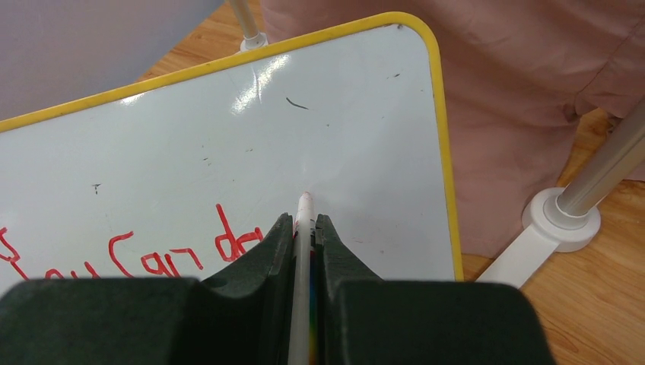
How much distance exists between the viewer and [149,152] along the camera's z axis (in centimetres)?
19.1

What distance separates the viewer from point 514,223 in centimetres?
32.5

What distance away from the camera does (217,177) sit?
0.198 m

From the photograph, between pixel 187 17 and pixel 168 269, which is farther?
pixel 187 17

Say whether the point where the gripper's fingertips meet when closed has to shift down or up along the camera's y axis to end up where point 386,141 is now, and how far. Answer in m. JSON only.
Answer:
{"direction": "up", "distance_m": 0.042}

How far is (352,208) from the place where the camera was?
20.8cm

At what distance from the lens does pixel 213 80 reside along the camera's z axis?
177mm

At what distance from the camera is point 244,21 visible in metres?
0.515

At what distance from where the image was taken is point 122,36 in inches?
24.23

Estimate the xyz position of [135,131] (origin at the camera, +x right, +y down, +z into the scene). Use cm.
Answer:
(-10.5, -2.8, 18.6)

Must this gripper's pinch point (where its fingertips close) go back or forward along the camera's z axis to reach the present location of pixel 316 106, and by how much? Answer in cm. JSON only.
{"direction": "forward", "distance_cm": 3.4}

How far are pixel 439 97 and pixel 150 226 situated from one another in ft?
0.634

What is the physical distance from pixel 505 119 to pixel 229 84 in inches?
11.55

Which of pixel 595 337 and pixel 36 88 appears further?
pixel 36 88

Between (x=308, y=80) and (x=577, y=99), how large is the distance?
27.6 cm

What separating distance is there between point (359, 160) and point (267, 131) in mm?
56

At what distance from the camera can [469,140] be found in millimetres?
371

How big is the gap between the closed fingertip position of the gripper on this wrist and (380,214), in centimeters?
7.5

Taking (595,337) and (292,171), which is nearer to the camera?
(292,171)

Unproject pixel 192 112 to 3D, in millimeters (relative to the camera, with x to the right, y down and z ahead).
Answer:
(-71, -38, 183)

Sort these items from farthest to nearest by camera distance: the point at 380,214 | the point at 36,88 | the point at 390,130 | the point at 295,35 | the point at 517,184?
the point at 36,88 > the point at 517,184 > the point at 295,35 > the point at 380,214 > the point at 390,130

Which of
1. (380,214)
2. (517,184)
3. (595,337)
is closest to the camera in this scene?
(380,214)

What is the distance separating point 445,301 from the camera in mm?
33

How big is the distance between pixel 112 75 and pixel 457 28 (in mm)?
651

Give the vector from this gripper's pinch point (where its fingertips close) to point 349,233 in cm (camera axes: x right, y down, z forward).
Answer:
(2.5, 1.5, 6.5)

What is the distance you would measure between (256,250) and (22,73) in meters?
0.660

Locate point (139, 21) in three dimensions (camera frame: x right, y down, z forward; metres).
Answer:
(-0.350, -0.309, 0.629)
